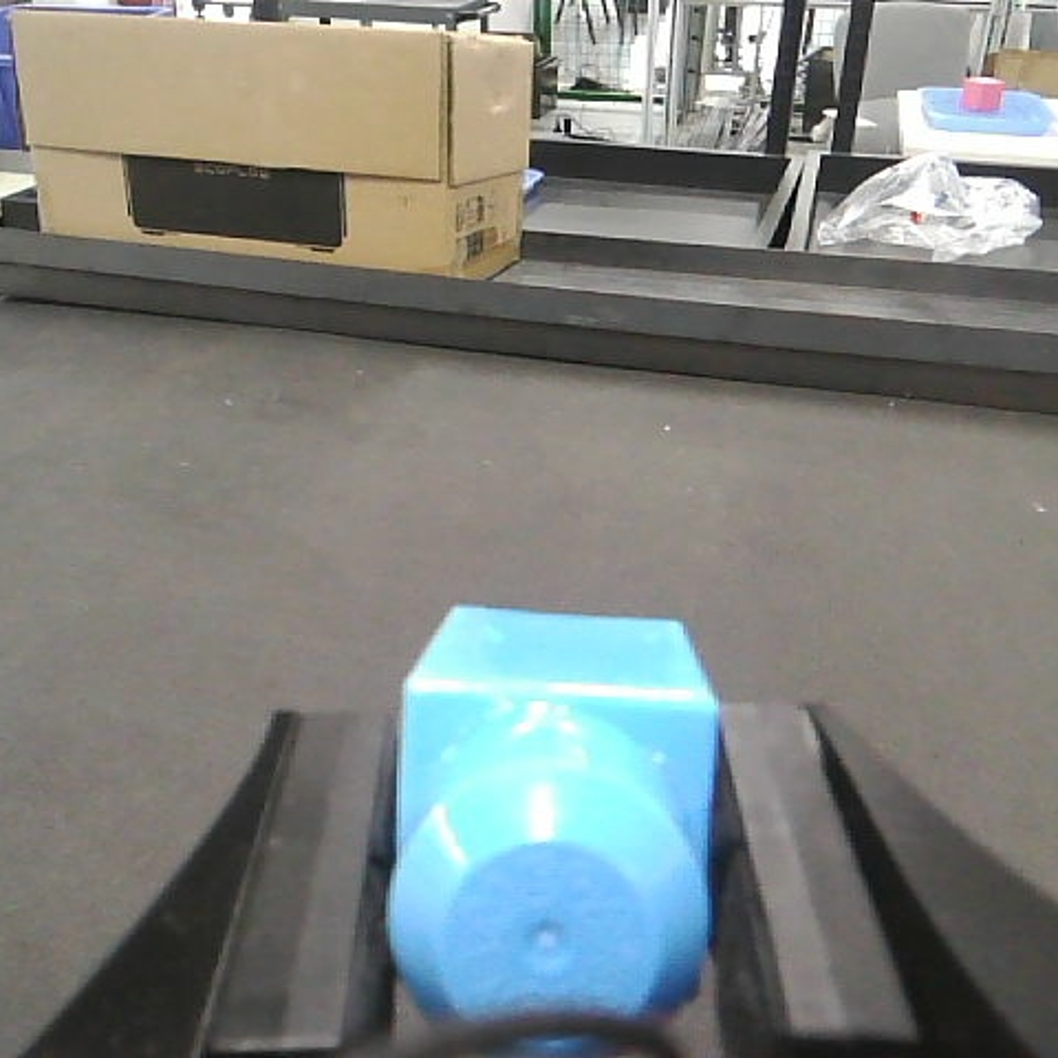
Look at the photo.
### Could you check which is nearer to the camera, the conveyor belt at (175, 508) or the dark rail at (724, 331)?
The conveyor belt

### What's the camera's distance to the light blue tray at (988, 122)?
~216.7 centimetres

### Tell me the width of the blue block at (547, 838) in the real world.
~2.9 centimetres

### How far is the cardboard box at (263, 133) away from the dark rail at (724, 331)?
~48.8 centimetres

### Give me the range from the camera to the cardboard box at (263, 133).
~107.8 centimetres

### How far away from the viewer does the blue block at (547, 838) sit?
~9.1 centimetres

